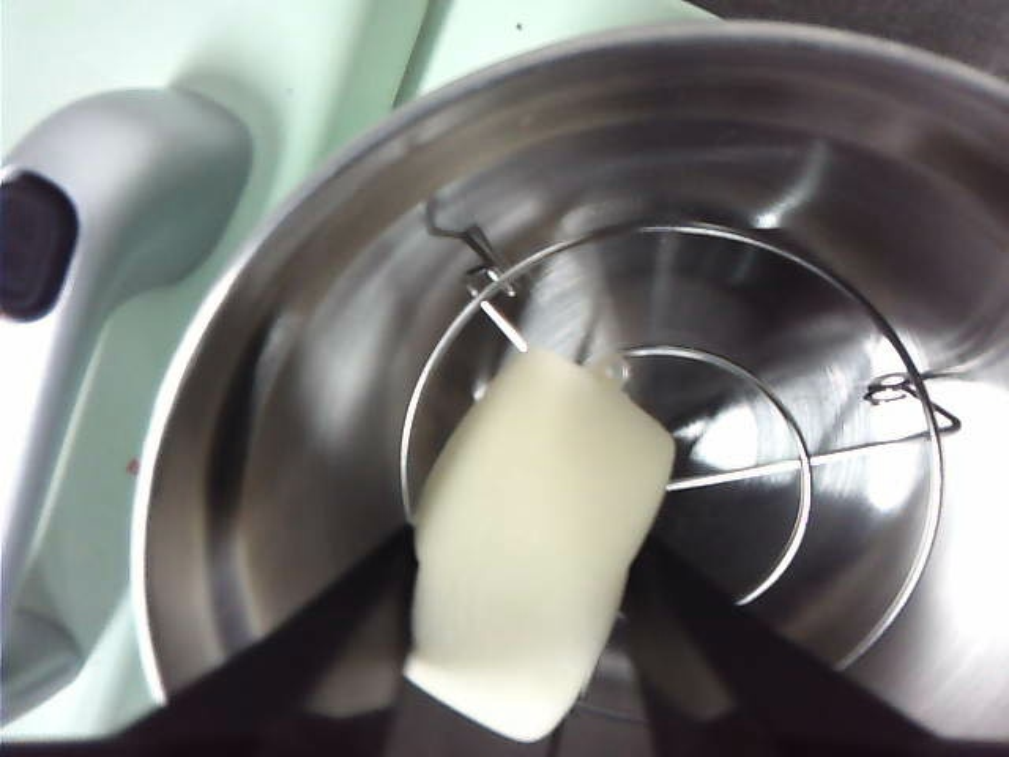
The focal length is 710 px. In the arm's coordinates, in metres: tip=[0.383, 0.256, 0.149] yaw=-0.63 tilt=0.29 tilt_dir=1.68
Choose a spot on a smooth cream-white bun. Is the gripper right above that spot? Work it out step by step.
Smooth cream-white bun: at (536, 536)
Spot straight below the gripper: (522, 547)
Offset right in the picture ≈ 0.005 m
Offset up in the picture ≈ 0.009 m
Picture right, in the arm's axes = (cos(yaw), sin(yaw)) = (cos(-0.63), sin(-0.63)) = (0.808, -0.589)
Picture up, in the arm's axes = (-sin(yaw), cos(yaw)) = (0.589, 0.808)
Move = offset right · picture right + offset up · picture up = 0.005 · (0.808, -0.589) + 0.009 · (0.589, 0.808) = (0.009, 0.004) m
Goal = tip + move = (0.383, 0.256) + (0.009, 0.004) = (0.392, 0.260) m
Length of the move = √(0.009² + 0.004²) = 0.010 m
Lined up (within 0.02 m)? 0.010 < 0.02, so yes
